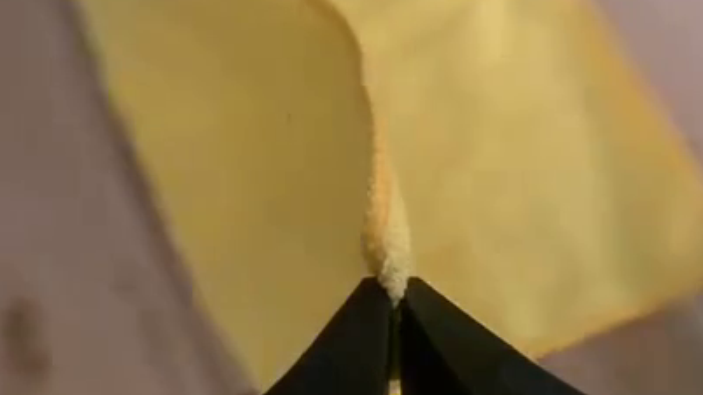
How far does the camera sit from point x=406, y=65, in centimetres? 23.2
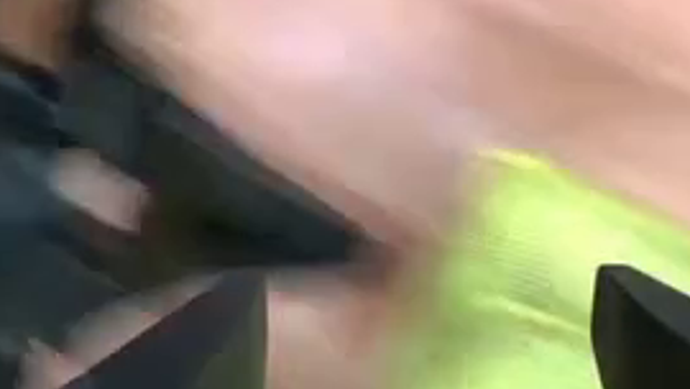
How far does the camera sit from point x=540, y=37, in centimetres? 24.6
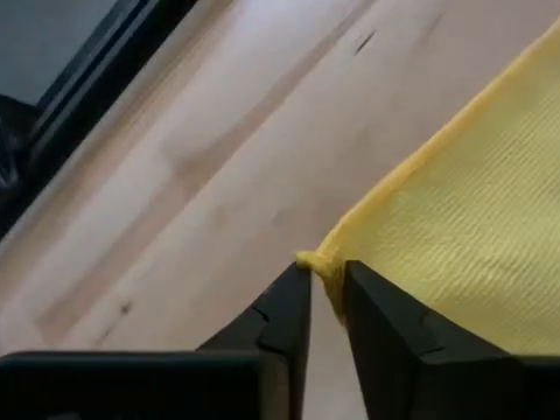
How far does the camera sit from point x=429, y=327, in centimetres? 6.6
